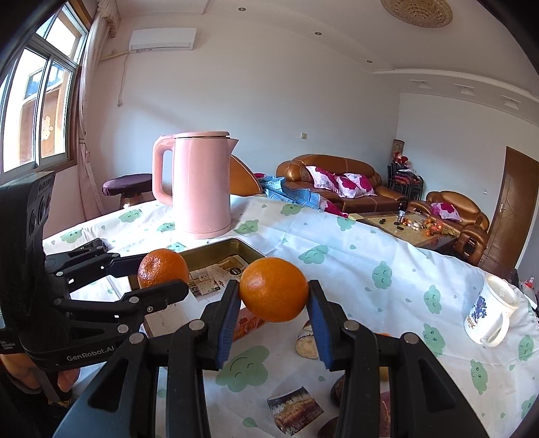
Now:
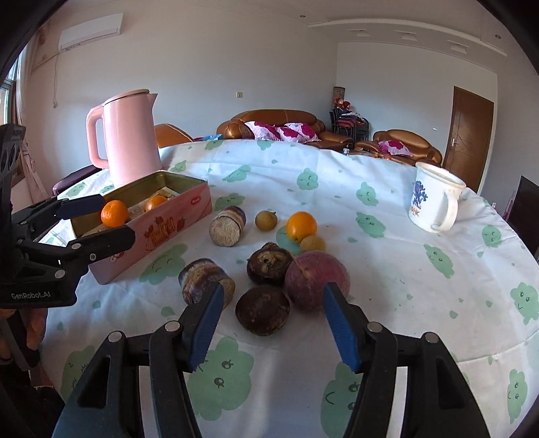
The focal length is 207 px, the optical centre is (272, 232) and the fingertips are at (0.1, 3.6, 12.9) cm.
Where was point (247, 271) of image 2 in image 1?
[330, 394]
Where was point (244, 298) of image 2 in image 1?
[328, 424]
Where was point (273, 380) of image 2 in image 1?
out of view
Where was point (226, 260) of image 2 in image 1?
[309, 376]
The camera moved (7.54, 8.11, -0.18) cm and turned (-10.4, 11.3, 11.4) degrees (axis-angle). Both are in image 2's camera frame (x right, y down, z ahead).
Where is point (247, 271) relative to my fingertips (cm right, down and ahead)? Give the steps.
Same point in image 1: (330, 394)
Lens distortion: too large to triangulate
Estimated depth ≈ 18.7 cm
Right of the camera = (x − centre x) × depth ÷ focal length = (247 − 272) × 18.7 ÷ 207 = -2.3 cm
Down from the camera = (y − centre y) × depth ÷ focal length = (271 − 232) × 18.7 ÷ 207 = 3.5 cm
Offset = (right, down, depth) − fingertips = (-2.3, 3.5, 18.7) − (0.1, 3.6, 12.9) = (-2.4, -0.1, 5.8) cm
Between the fingers? no
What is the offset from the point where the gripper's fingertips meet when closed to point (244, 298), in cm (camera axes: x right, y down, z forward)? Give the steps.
Same point in image 1: (328, 424)
Lens distortion: too large to triangulate
Estimated depth ≈ 15.0 cm
Right of the camera ≈ -2.1 cm
Down from the camera ≈ 5.0 cm
Offset = (right, down, depth) − fingertips = (-2.1, 5.0, 15.0) − (0.1, 3.6, 12.9) = (-2.2, 1.4, 2.1) cm
Between the fingers? no
